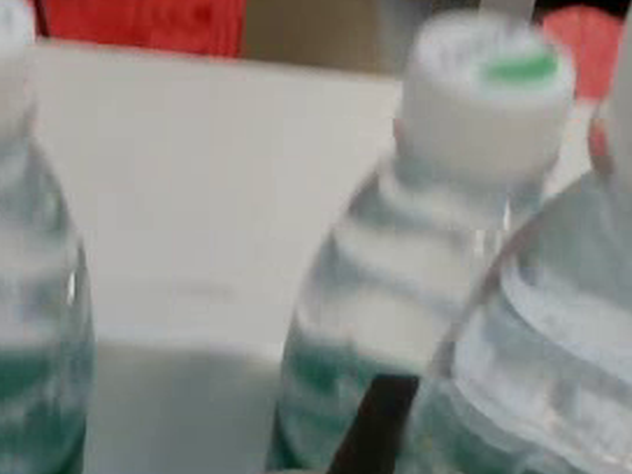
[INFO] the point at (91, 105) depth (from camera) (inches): 22.9
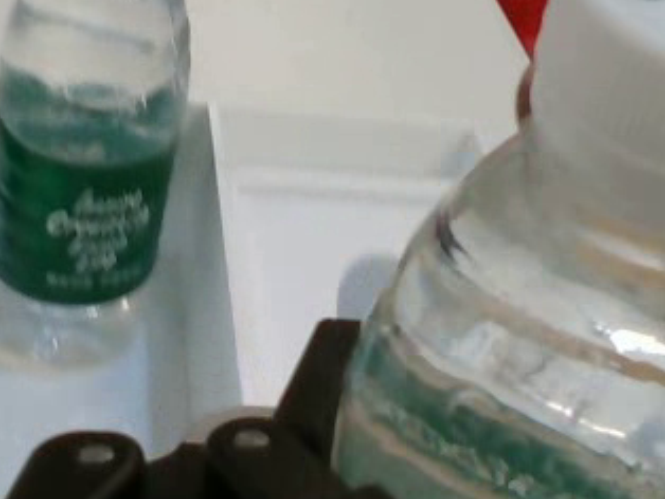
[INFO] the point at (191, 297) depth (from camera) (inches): 18.1
